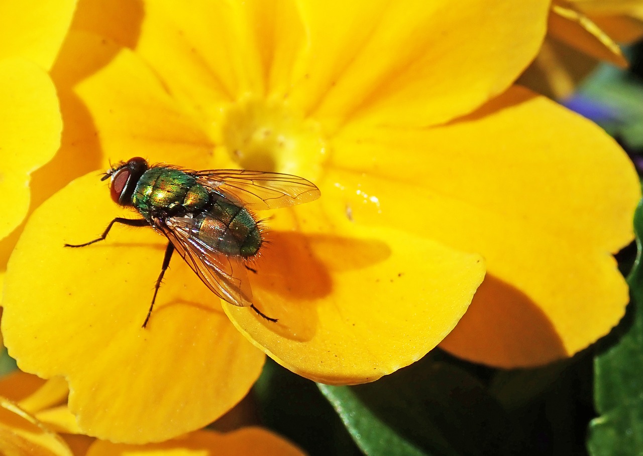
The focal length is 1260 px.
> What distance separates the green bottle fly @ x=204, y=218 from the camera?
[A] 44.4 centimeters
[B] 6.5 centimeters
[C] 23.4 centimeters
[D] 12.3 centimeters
[B] 6.5 centimeters
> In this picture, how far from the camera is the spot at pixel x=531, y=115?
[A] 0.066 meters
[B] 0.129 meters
[A] 0.066 meters
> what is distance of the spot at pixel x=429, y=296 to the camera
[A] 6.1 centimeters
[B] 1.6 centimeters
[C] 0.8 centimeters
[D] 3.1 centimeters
[A] 6.1 centimeters
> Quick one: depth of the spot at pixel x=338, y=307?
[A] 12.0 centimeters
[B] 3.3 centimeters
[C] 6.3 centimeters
[C] 6.3 centimeters
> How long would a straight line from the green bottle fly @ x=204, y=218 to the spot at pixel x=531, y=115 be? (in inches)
0.7 inches
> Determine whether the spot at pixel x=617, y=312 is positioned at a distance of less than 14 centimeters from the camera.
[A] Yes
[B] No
[A] Yes
